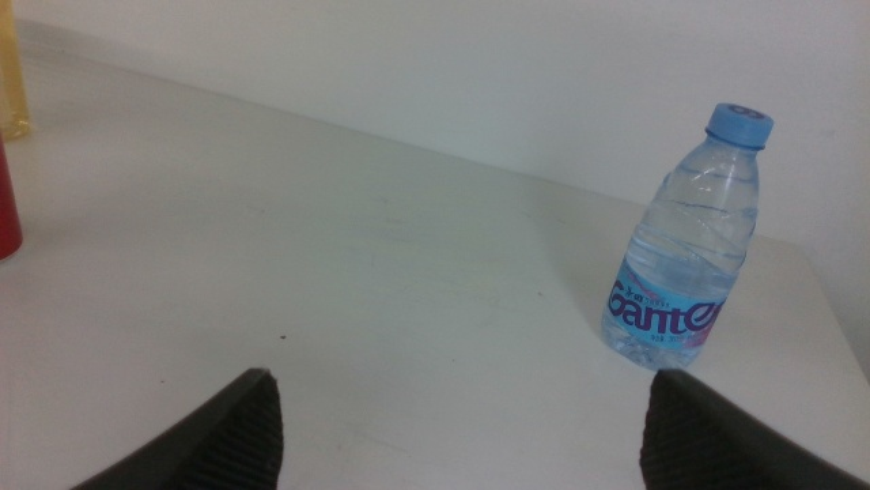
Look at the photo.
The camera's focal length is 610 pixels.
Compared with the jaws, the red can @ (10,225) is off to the left.
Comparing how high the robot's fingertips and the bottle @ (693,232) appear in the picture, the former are lower.
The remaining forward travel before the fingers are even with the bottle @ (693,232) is 22.9 centimetres.
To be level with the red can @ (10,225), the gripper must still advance 26.3 centimetres.
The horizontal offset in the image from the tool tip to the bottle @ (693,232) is 13.8 centimetres to the right.
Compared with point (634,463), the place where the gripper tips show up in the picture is higher.
